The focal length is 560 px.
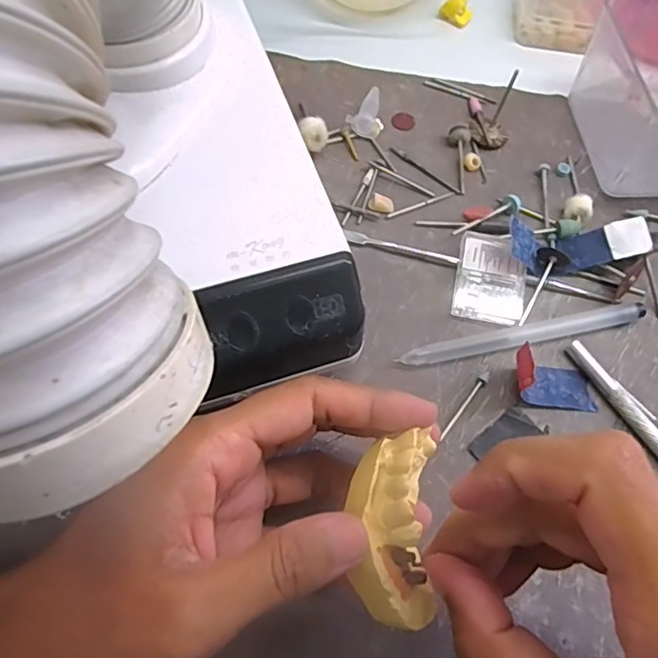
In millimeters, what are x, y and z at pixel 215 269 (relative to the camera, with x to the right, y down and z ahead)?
(-41, -22, 205)

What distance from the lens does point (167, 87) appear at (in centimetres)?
23.0

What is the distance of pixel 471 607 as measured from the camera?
0.158 metres

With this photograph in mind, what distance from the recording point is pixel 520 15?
377mm

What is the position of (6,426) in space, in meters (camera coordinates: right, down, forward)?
(-0.049, 0.015, 0.085)

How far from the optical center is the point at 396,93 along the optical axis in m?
0.346

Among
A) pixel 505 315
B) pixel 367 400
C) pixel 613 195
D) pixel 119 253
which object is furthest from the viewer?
pixel 613 195

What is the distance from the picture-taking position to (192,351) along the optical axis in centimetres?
10.7

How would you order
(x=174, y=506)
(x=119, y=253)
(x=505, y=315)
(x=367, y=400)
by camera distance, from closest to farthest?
(x=119, y=253)
(x=174, y=506)
(x=367, y=400)
(x=505, y=315)

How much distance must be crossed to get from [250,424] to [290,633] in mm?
90

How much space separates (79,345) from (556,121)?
33.8 centimetres

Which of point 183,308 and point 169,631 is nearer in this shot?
point 183,308

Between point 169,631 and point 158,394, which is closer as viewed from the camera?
point 158,394

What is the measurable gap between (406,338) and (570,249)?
104 millimetres

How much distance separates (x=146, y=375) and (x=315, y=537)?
0.312ft

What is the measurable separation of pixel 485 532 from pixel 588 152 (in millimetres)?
256

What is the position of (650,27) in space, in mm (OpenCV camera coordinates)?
(214, -201, 371)

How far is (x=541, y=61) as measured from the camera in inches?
14.76

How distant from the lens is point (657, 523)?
119 mm

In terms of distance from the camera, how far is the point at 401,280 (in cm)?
28.6

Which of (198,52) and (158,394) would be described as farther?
(198,52)

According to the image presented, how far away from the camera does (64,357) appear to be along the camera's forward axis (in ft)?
0.285

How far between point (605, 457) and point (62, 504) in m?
0.111
